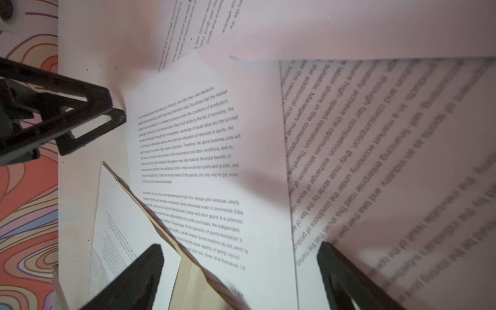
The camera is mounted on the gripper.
Q: how far are the fingertips from the sheet seen at 390,126? (Unit: m) Use a full sentence. From the fingertips, the distance to the sheet seen at 390,126 comes to 0.095 m.
